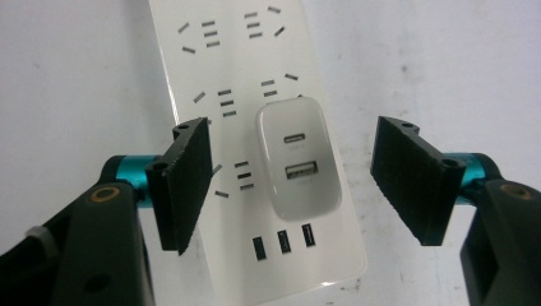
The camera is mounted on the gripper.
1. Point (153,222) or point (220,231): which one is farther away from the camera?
point (153,222)
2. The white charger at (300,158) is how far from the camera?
15.3 centimetres
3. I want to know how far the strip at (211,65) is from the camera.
15.9 centimetres
